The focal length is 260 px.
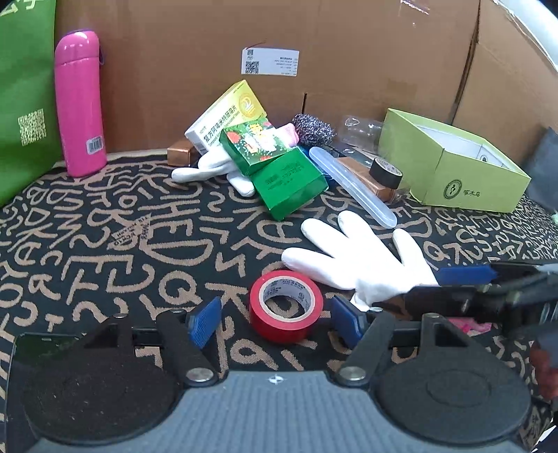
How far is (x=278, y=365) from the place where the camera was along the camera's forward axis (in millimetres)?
137

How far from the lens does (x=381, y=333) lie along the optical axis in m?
0.082

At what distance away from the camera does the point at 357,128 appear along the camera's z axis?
364mm

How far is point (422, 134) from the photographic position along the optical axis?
0.974ft

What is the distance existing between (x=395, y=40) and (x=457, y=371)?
0.457 m

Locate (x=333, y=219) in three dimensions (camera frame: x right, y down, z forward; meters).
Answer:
(0.057, -0.017, 0.256)

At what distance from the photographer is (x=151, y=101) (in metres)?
0.298

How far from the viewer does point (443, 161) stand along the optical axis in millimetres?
268

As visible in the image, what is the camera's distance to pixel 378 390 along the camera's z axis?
0.161 feet

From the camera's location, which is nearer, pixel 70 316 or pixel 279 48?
pixel 70 316

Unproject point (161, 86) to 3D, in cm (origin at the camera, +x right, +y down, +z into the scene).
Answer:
(-16.1, -20.7, 28.8)

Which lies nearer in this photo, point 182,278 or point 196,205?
point 182,278

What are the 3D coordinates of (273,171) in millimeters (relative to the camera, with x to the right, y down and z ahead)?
(-4, -66, 256)

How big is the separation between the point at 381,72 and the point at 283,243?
34.0 centimetres

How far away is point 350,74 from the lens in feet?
1.092

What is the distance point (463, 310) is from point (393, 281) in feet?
0.213

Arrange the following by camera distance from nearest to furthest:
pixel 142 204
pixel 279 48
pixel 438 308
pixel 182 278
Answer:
pixel 438 308, pixel 182 278, pixel 142 204, pixel 279 48

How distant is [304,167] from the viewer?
0.239 metres

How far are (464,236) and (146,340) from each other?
354 millimetres

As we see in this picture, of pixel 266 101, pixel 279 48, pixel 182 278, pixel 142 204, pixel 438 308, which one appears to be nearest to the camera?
pixel 438 308

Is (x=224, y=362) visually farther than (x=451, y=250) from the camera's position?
No

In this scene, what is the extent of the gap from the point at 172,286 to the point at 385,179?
0.829ft

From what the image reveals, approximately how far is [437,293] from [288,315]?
0.315 ft
